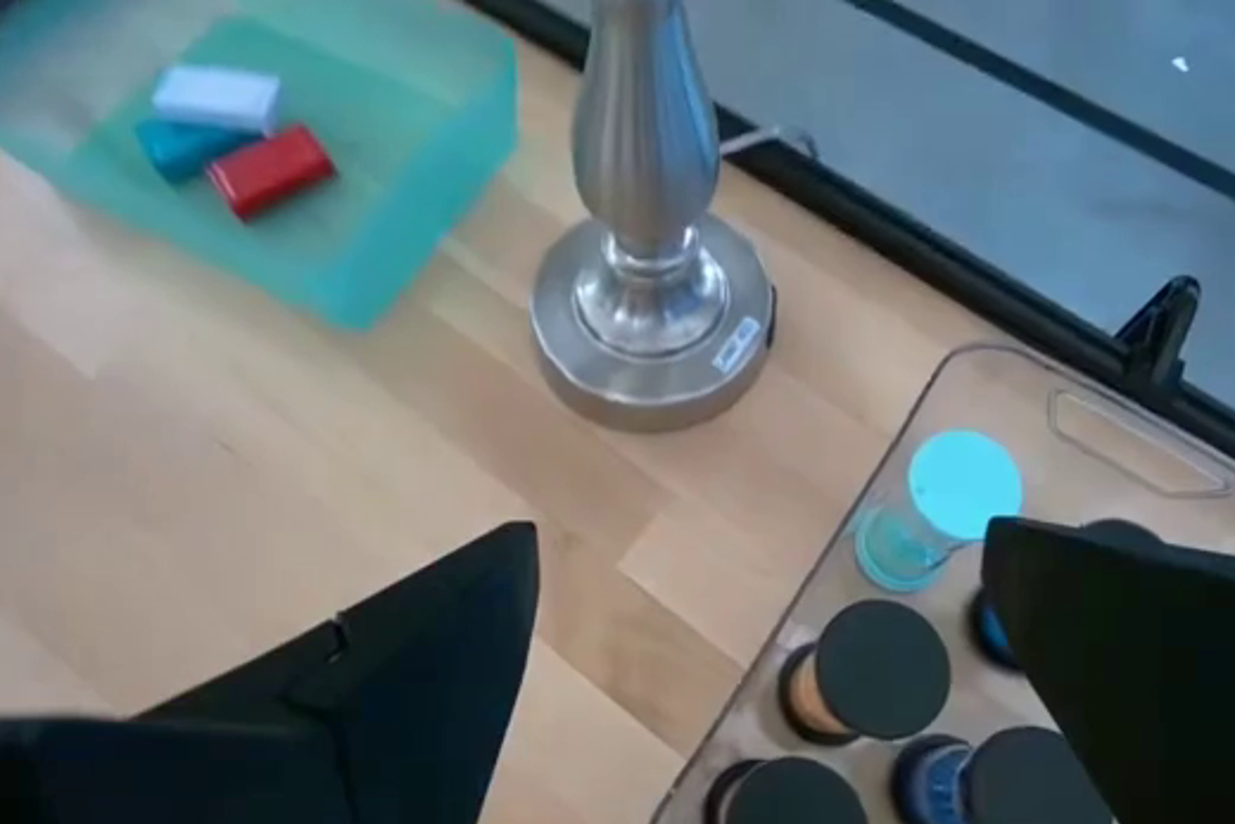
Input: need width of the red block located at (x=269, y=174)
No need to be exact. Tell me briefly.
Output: The red block located at (x=269, y=174): about 0.04 m.
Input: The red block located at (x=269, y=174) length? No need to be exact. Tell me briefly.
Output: Around 0.06 m long.
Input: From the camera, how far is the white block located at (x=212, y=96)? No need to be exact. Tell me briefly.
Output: Approximately 0.45 m.
